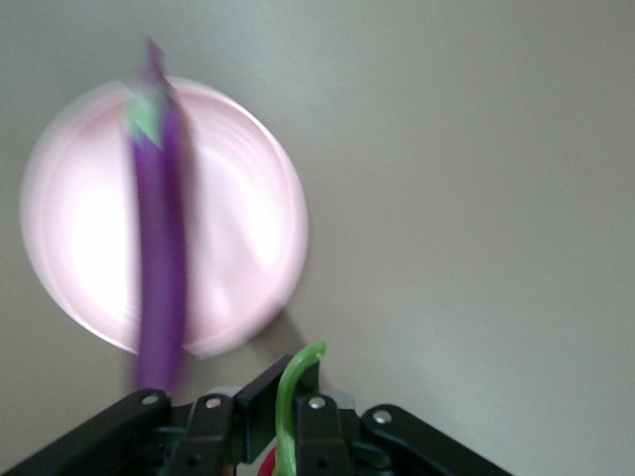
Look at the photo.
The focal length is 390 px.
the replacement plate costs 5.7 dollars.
- Say the depth of point 53,417. Give it in centimeters. A rough figure will do.
- About 32 centimeters.
- distance point 53,417 and the purple eggplant at 160,259
Give it in centimeters. A rough figure will do.
- About 19 centimeters.
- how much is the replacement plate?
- it costs 5.7 dollars.
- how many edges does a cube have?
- twelve edges
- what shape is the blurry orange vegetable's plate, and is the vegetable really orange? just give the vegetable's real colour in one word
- purple
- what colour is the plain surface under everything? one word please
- grey
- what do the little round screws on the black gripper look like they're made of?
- they look like they're made of metal.
